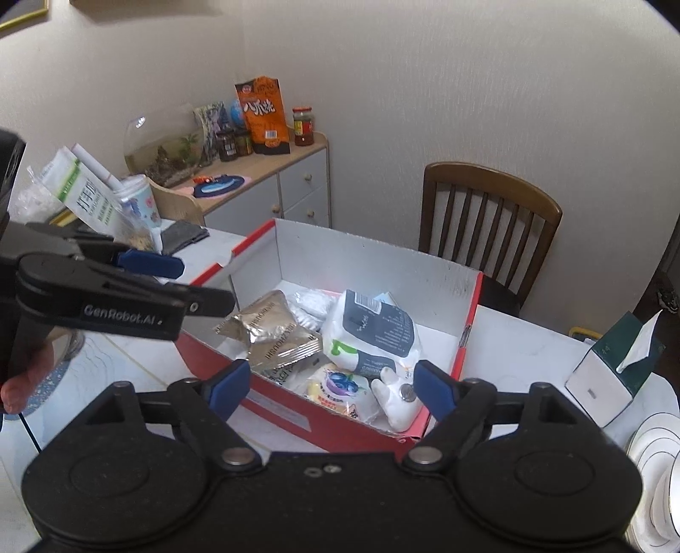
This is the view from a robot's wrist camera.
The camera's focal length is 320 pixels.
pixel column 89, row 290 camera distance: 101 millimetres.
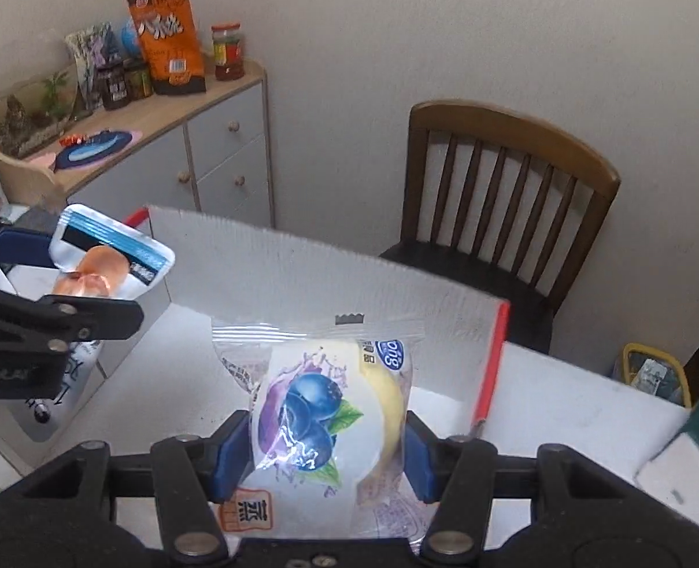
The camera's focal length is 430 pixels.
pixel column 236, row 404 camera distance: 306 millimetres.
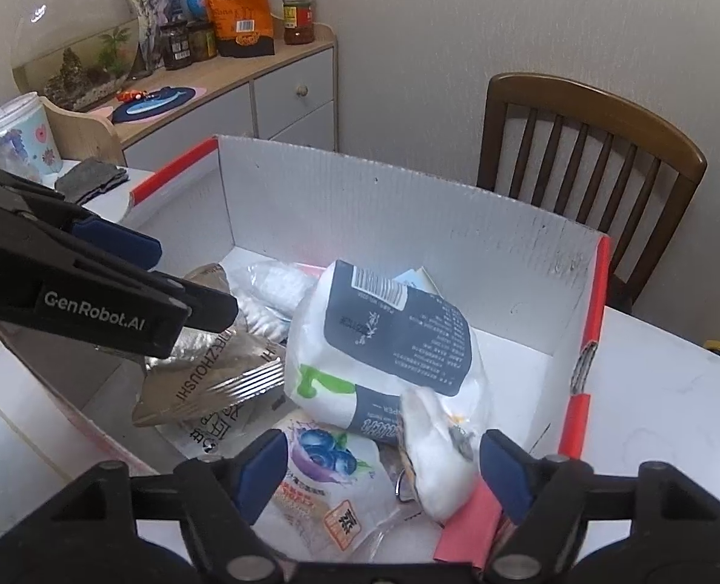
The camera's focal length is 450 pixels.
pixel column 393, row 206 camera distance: 282 millimetres.
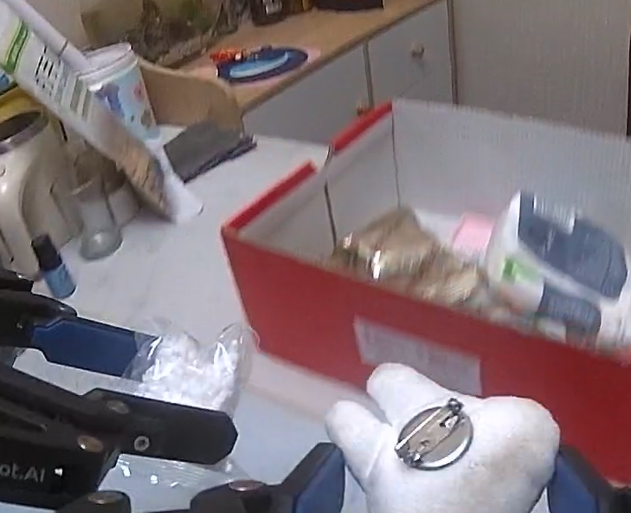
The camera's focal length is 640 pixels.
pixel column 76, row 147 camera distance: 610 millimetres.
